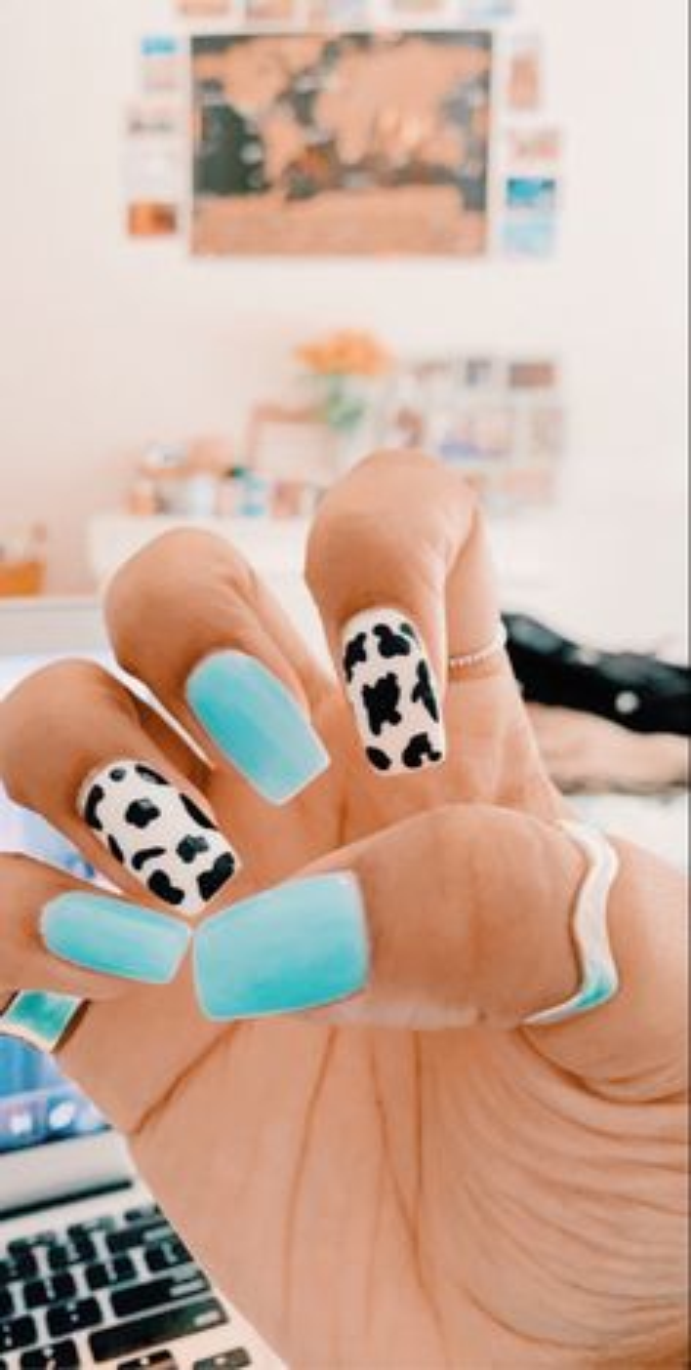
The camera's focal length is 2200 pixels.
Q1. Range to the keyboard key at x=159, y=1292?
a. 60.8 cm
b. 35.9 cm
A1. b

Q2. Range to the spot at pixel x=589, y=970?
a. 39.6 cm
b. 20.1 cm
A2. b

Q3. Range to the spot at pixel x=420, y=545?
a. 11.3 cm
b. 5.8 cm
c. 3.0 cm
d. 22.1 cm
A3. d

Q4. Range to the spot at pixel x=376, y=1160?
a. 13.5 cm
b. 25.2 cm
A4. b

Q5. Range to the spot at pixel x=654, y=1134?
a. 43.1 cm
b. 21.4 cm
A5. b

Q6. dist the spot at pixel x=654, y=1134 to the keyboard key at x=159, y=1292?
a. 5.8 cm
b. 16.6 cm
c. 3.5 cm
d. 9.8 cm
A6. b

